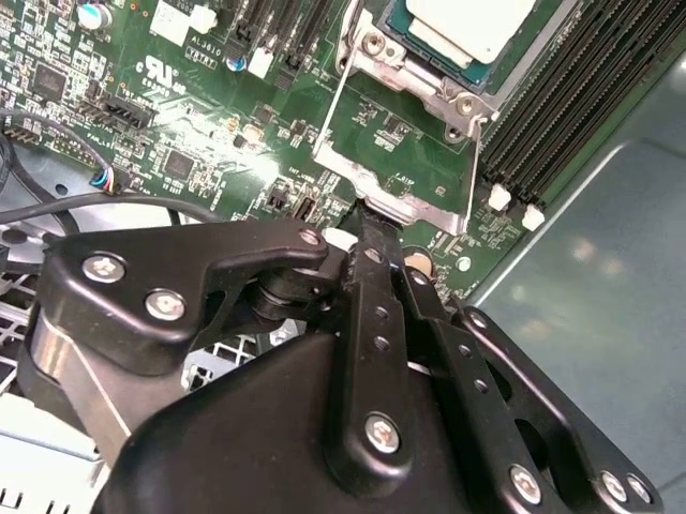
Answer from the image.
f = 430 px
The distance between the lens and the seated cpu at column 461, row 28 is 0.160 m.
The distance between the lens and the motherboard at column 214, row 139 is 0.187 m.
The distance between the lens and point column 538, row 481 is 0.068 m.
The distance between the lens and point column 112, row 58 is 0.169 m.
